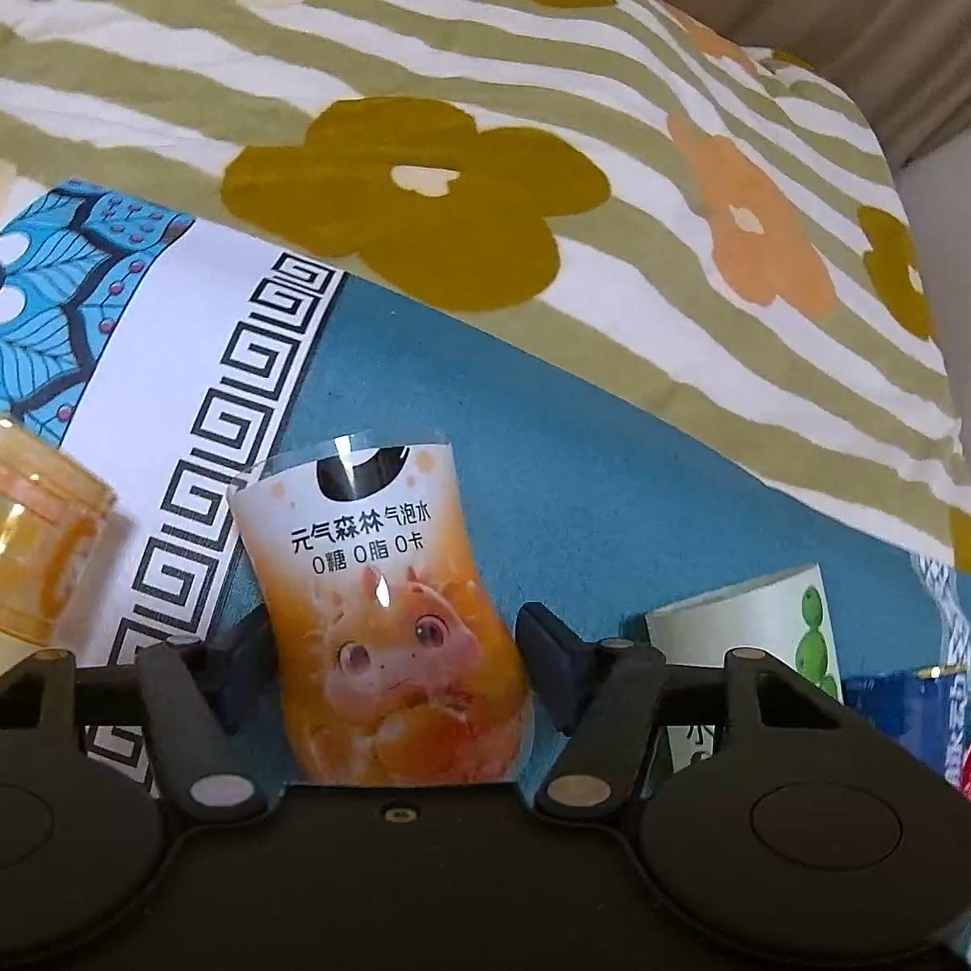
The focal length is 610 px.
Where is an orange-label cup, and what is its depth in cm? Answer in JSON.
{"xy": [390, 616], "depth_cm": 11.8}
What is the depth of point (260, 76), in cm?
46.0
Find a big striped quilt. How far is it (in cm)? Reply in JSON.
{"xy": [495, 82], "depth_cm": 50.5}
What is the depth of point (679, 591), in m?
0.204
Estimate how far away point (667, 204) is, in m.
0.469
